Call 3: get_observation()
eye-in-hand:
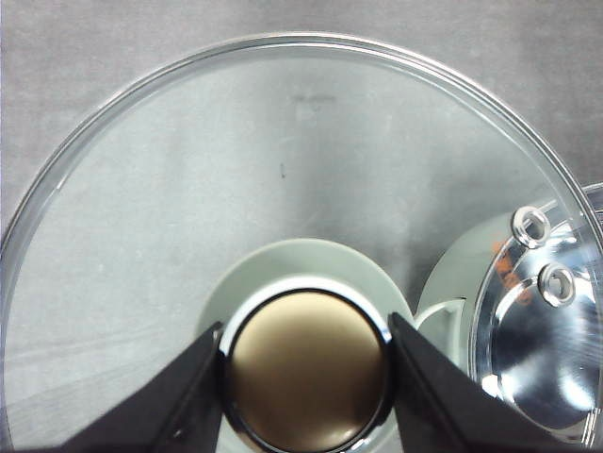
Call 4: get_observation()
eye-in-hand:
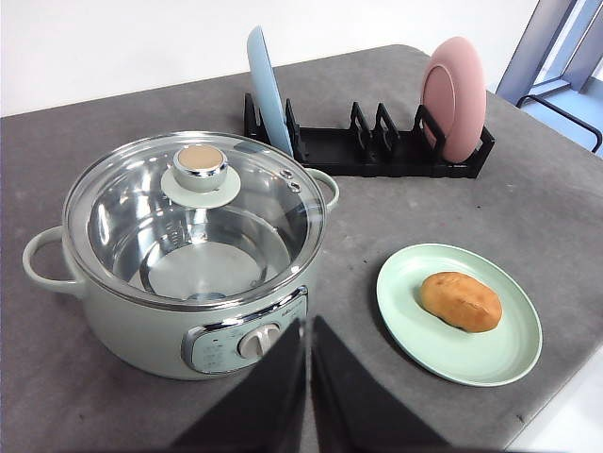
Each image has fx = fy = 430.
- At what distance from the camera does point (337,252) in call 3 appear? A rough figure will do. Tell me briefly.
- Approximately 119 millimetres.
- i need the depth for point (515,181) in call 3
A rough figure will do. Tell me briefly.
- Close to 430 millimetres.
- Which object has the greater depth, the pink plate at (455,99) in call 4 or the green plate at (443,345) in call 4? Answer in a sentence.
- It would be the pink plate.
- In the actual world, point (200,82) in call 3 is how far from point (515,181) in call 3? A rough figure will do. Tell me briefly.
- ~334 millimetres
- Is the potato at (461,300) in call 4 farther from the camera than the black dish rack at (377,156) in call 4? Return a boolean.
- False
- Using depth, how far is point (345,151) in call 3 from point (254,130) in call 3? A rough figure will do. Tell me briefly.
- Estimated: 95 millimetres.
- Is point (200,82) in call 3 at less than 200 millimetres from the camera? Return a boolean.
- False
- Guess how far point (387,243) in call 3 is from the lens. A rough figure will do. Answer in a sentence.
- It's 412 millimetres away.
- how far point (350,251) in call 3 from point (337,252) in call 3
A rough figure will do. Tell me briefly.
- About 6 millimetres apart.
